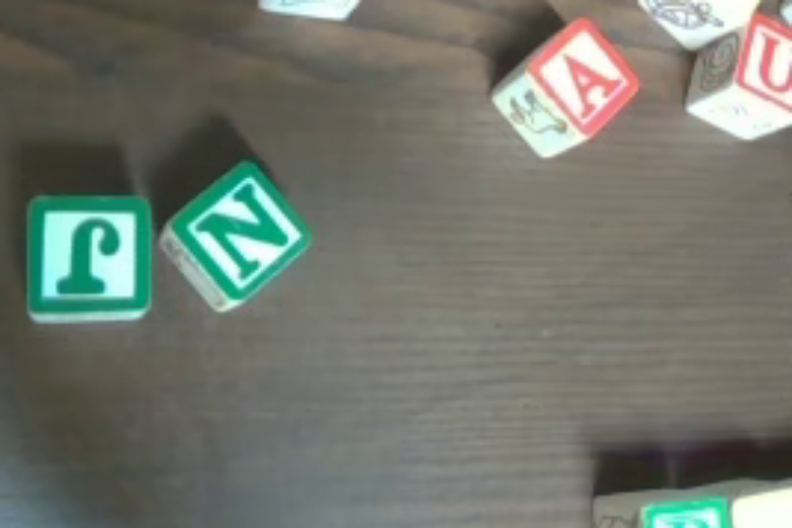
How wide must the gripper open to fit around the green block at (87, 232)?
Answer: 30 mm.
